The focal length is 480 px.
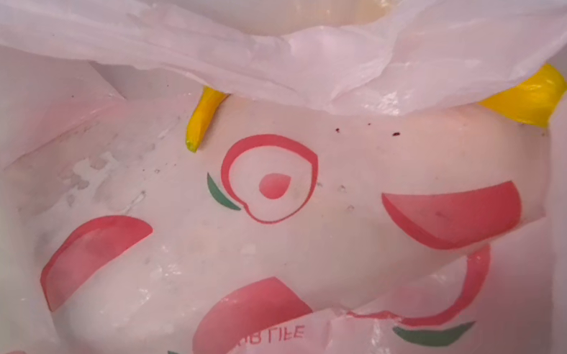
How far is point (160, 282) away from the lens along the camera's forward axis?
9.43 inches

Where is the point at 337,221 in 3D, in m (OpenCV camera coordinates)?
(0.026, 0.020, 0.243)

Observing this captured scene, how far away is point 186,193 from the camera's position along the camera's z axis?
0.256m

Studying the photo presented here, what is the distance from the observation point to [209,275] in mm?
239

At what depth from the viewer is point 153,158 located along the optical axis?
0.266 metres

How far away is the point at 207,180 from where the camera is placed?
25.7cm

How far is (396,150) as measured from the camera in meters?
0.254

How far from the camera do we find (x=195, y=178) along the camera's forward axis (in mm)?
258

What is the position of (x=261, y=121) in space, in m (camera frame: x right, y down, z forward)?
(-0.013, -0.028, 0.267)

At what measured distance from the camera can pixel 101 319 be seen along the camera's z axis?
235 mm

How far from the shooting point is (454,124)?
10.04 inches

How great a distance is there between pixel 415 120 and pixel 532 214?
67mm

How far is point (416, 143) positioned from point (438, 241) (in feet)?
0.158

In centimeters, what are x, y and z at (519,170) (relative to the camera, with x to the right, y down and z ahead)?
(11.3, -0.3, 24.3)

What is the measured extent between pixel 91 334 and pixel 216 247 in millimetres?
71

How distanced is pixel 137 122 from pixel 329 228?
123 millimetres

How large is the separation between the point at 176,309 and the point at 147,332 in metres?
0.017
